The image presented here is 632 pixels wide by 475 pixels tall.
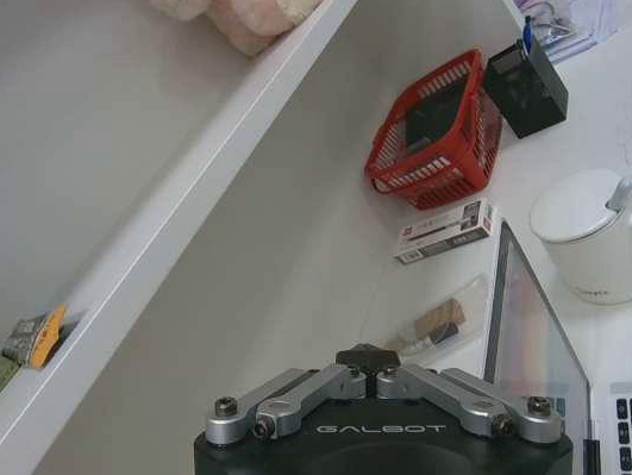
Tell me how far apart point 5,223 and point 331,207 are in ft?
1.31

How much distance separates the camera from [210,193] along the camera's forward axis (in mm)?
284

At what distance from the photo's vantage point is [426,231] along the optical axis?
0.68 metres

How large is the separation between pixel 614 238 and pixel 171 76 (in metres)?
0.50

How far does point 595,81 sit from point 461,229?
0.985 feet

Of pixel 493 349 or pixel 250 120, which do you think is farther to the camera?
pixel 250 120

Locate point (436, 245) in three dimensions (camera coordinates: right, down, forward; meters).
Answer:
(0.169, 0.012, 0.647)

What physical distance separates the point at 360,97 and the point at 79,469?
656 mm

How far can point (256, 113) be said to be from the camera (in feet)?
1.06

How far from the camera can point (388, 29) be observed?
31.03 inches

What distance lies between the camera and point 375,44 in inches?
32.20

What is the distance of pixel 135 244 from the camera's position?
0.945 ft

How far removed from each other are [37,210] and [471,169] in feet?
1.74

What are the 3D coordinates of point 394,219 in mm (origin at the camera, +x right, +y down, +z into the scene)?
(132, -30, 778)

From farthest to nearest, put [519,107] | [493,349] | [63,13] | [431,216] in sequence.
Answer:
[431,216], [519,107], [63,13], [493,349]

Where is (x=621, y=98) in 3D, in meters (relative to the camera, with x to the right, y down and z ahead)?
(0.401, -0.183, 0.591)

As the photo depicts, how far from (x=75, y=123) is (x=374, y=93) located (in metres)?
0.51

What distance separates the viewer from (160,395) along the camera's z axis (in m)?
0.47

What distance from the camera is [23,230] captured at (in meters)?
0.43

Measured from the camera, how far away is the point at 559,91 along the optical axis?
2.151 feet

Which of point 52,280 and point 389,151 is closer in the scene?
point 52,280

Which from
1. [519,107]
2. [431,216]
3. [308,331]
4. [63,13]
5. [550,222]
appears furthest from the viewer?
[431,216]

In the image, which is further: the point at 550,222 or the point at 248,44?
the point at 248,44
